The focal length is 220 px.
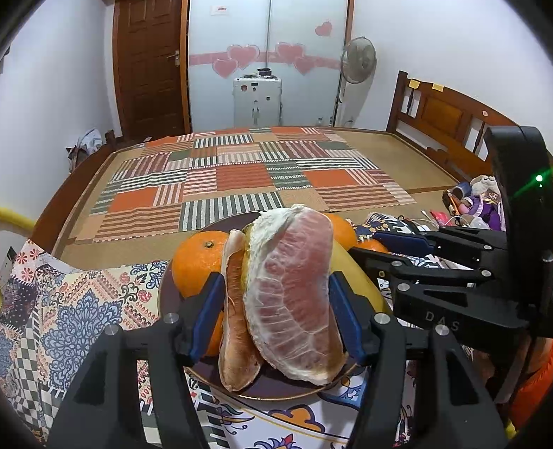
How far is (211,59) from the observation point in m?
1.374

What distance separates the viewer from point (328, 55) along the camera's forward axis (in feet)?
5.073

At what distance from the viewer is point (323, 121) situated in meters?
2.008

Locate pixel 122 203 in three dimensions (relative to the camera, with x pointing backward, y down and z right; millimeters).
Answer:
(-581, -67, -507)

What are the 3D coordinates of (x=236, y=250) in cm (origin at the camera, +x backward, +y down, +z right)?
(-12.2, 1.5, -2.3)

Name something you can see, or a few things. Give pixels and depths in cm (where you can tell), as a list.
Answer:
- peeled pomelo segment [295,297]: 10.7 cm
- patterned cloth [84,311]
- dark plate [277,390]: 11.2 cm
- pedestal fan [358,61]: 119.9 cm
- white appliance [257,102]: 141.3 cm

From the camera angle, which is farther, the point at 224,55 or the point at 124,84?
the point at 124,84

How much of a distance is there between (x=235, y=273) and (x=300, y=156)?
2.649 ft

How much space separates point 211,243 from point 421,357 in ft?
0.489

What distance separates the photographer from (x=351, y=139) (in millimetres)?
1119

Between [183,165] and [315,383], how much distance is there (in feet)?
2.747

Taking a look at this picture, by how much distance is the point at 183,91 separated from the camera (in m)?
1.453

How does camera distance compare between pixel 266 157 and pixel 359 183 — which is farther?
pixel 266 157

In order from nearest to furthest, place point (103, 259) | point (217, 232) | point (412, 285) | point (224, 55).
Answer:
1. point (412, 285)
2. point (217, 232)
3. point (103, 259)
4. point (224, 55)

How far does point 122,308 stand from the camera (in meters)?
0.167

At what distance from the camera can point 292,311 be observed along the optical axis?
10.8 centimetres

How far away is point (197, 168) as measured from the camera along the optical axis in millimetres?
748

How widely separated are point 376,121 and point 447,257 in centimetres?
180.6
